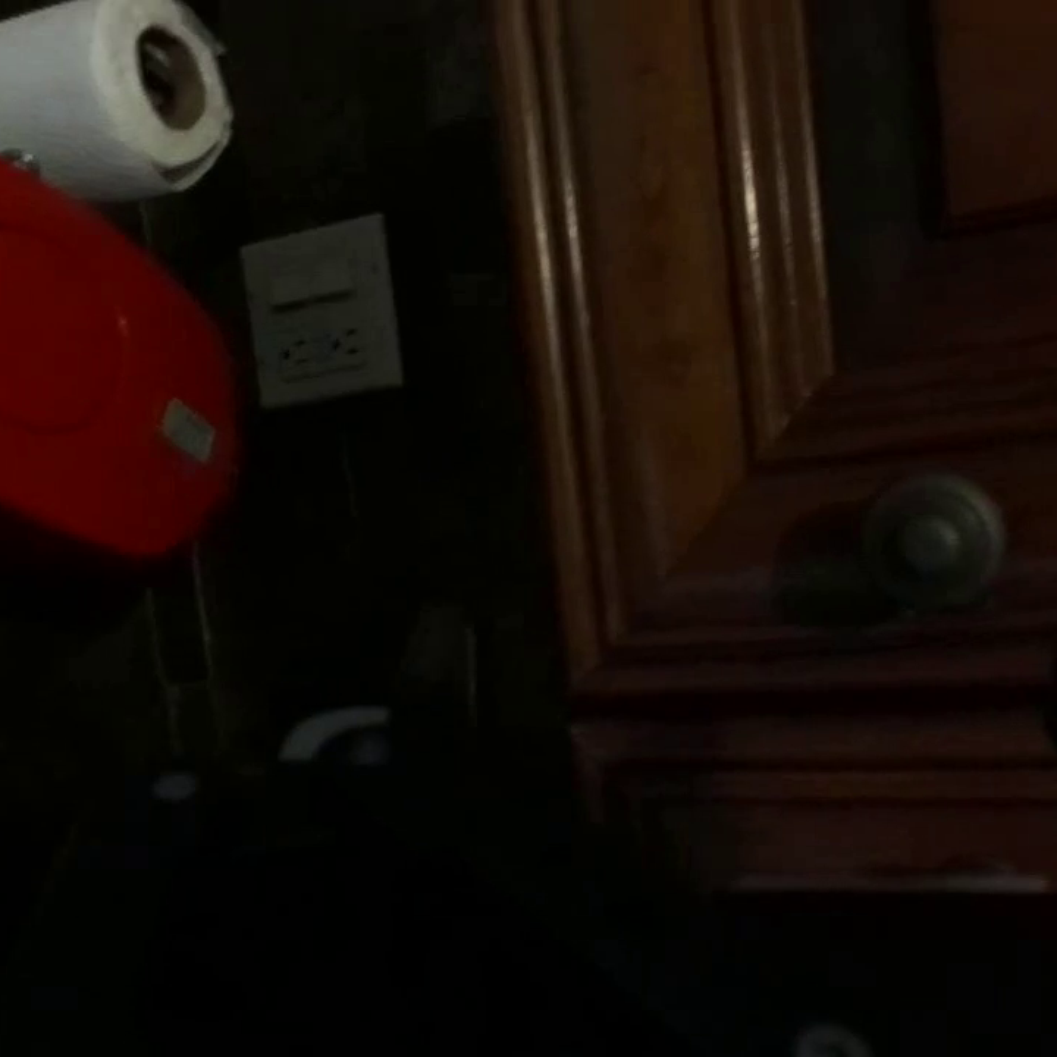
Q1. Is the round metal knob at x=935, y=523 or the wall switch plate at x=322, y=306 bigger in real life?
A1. The wall switch plate.

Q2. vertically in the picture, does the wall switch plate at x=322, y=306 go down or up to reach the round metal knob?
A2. Down.

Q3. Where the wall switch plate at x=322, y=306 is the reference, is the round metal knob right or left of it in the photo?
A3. Right.

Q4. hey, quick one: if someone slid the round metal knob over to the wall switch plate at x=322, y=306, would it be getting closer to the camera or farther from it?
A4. Farther.

